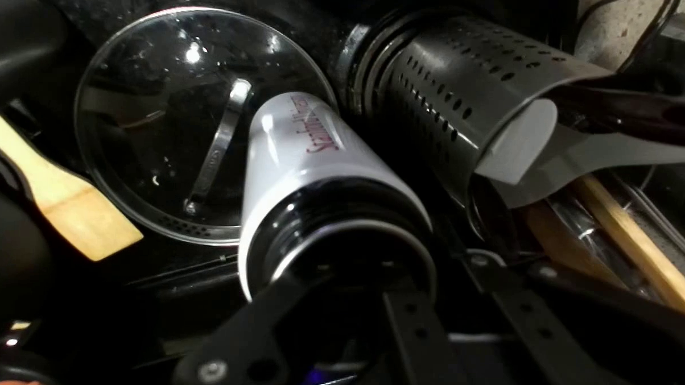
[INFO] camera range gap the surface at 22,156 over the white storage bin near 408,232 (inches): not in the image
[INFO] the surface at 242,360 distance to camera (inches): 3.4
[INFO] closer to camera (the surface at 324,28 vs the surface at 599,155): surface at 599,155
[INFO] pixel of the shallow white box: not found
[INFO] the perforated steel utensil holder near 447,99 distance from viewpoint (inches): 10.6
